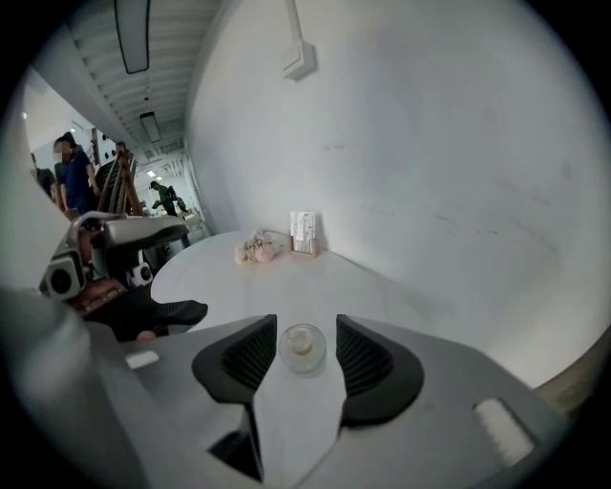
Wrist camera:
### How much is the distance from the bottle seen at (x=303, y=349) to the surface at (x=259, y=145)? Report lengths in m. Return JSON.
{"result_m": 0.667}

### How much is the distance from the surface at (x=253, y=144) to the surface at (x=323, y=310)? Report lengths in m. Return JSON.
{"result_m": 0.677}

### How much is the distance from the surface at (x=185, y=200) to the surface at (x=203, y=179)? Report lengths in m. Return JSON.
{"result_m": 2.785}

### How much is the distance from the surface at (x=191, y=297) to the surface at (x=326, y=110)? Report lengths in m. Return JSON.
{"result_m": 0.627}

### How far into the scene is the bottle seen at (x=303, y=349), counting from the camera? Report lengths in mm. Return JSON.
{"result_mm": 151}

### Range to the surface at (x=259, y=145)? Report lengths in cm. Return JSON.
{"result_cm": 50.9}

